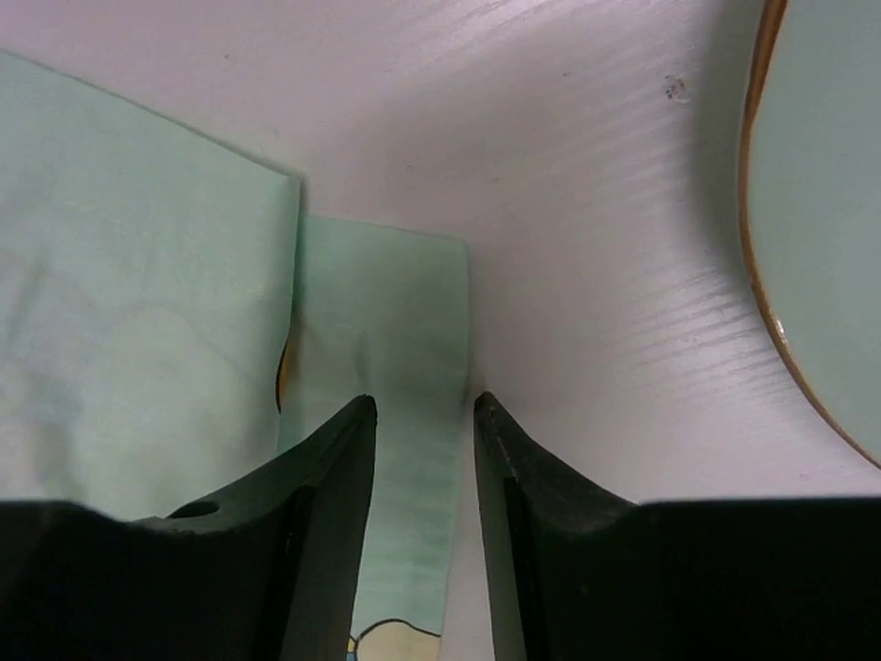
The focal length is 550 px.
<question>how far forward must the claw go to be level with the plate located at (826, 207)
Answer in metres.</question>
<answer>0.012 metres</answer>
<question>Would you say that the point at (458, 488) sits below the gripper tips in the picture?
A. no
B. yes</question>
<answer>B. yes</answer>
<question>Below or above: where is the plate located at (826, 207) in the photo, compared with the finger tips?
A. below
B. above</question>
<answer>B. above</answer>
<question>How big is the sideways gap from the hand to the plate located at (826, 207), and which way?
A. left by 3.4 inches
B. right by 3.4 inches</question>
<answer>B. right by 3.4 inches</answer>
